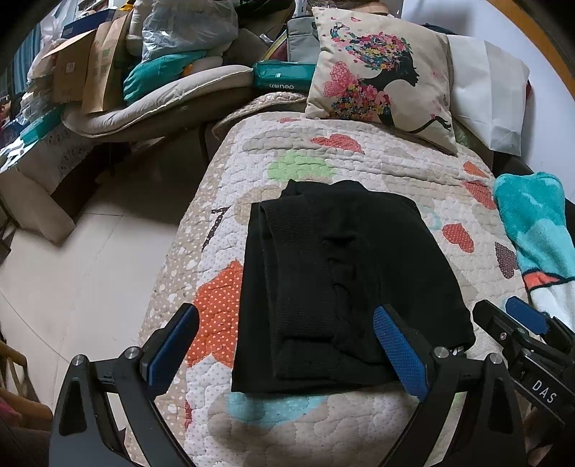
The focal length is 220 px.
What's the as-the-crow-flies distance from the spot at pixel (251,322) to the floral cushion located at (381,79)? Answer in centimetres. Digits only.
48.8

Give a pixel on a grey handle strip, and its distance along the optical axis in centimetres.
not in the image

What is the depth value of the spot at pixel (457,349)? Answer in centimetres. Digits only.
11.2

